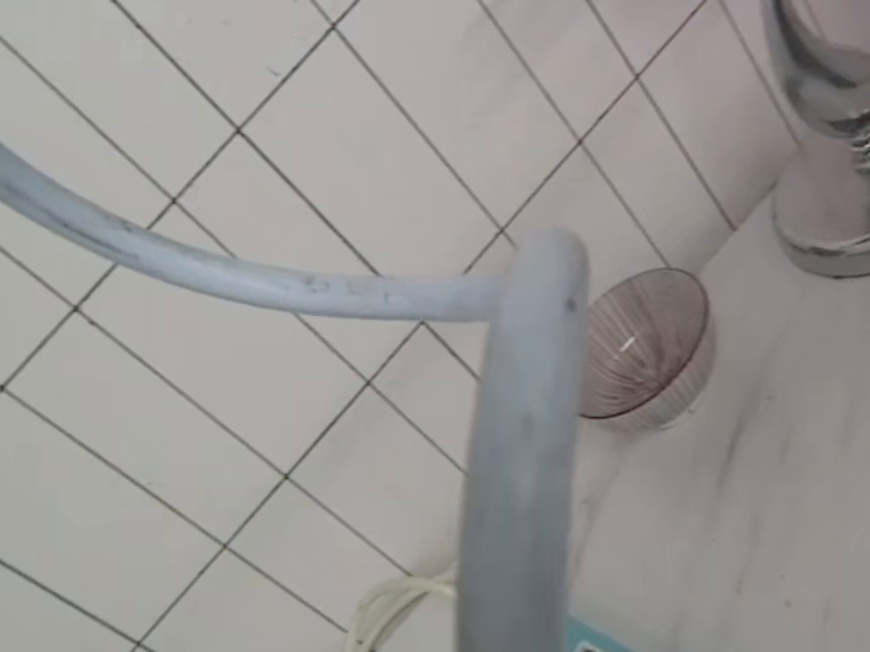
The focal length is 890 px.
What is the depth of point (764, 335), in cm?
55.6
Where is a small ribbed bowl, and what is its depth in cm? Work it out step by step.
Pixel: (651, 339)
Edge pixels: (643, 430), (654, 270)
Apparent span = sqrt((654 - 643)^2 + (430 - 270)^2) = 160 px
Real span: about 10.4 cm
Depth = focal length * real span / apparent span = 890 * 10.4 / 160 = 57.9 cm
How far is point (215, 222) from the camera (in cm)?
51.2
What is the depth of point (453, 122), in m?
0.554
